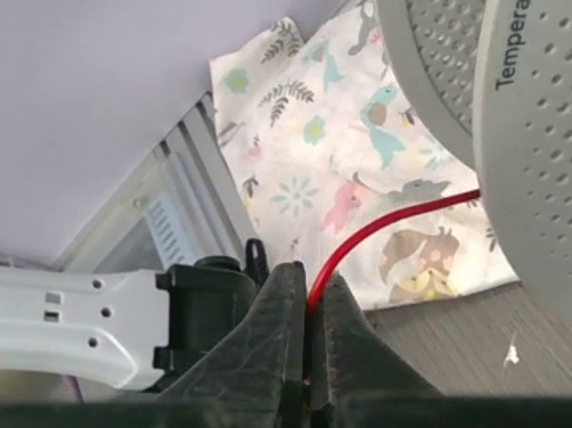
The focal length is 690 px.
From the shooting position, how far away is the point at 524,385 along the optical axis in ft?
1.369

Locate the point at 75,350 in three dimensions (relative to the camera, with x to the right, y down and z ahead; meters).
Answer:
(-0.114, 0.075, 0.384)

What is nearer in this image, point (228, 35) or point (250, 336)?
point (250, 336)

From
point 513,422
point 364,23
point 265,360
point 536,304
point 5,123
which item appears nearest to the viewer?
point 513,422

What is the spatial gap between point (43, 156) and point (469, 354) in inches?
18.25

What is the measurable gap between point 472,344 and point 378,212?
0.393 feet

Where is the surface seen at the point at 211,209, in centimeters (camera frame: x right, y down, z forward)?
(-6.9, -0.5, 65.5)

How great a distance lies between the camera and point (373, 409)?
36mm

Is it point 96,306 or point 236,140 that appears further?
point 236,140

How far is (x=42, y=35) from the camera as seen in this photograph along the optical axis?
606 mm

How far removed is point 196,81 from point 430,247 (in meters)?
0.343

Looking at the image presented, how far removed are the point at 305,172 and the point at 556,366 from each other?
0.260 meters

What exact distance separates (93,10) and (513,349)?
446 millimetres

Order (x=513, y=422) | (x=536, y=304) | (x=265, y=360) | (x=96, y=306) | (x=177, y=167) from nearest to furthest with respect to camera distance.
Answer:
(x=513, y=422)
(x=265, y=360)
(x=96, y=306)
(x=536, y=304)
(x=177, y=167)

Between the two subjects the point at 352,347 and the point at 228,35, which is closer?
the point at 352,347

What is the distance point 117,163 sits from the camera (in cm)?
73.9

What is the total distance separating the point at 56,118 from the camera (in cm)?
67.3

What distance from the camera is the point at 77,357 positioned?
38.5cm

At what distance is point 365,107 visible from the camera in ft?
1.823

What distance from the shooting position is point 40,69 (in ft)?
2.065

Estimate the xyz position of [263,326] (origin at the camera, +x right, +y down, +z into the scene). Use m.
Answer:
(-0.003, 0.018, 0.108)

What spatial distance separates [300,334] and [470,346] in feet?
1.214

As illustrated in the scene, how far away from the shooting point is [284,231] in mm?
567
